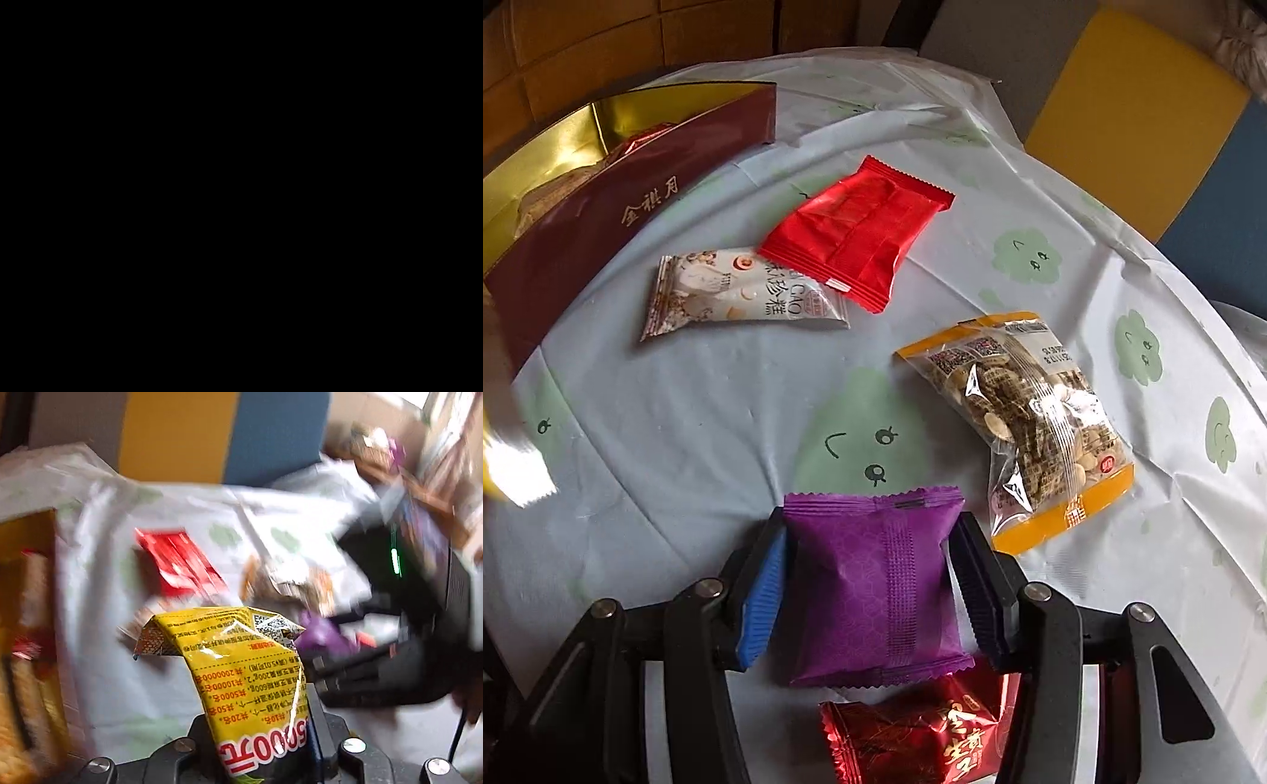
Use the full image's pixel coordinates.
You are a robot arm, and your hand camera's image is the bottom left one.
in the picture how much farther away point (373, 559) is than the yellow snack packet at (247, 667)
1.3 inches
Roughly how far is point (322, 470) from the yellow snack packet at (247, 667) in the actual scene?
40.4 inches
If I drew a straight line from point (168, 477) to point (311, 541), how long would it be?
27.8 inches
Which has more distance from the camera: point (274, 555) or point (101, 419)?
point (101, 419)
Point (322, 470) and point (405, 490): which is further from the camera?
point (322, 470)
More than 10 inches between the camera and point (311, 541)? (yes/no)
yes
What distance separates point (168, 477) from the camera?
36.8 inches
